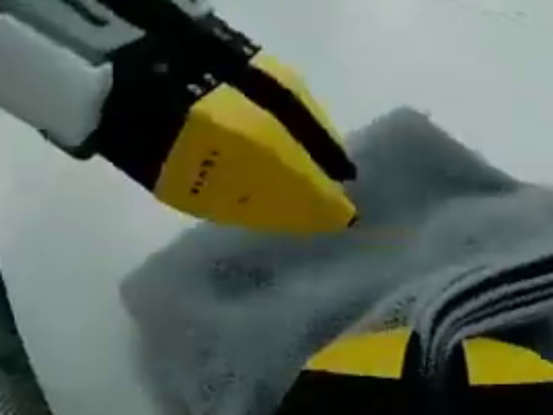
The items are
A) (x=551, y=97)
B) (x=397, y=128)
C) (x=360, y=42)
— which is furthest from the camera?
(x=360, y=42)

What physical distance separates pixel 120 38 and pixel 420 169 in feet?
0.532

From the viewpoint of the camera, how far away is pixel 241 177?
0.324 feet

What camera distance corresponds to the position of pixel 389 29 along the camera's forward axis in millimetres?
422

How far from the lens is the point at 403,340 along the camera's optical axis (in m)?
0.100

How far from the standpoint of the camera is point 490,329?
11.2 centimetres

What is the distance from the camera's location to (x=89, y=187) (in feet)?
0.996

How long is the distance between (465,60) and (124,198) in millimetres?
323

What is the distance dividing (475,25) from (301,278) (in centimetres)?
38.5

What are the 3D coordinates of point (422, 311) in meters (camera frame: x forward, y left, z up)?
(0.116, -0.039, -0.030)

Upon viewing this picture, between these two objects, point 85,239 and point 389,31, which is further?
point 389,31

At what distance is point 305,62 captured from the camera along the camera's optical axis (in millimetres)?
386

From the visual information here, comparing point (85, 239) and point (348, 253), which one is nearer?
point (348, 253)

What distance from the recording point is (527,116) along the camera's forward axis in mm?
299

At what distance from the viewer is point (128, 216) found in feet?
0.919

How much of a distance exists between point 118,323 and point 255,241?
9.7 cm

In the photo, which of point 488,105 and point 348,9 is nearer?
point 488,105

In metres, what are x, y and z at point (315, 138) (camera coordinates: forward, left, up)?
(0.131, -0.012, 0.021)

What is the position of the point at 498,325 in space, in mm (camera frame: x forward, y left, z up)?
(113, -62, -37)

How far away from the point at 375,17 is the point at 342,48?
8.5 centimetres

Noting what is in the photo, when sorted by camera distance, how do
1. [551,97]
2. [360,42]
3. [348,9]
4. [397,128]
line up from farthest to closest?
[348,9], [360,42], [551,97], [397,128]

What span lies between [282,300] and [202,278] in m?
0.040

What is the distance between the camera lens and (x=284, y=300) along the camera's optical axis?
0.182 m
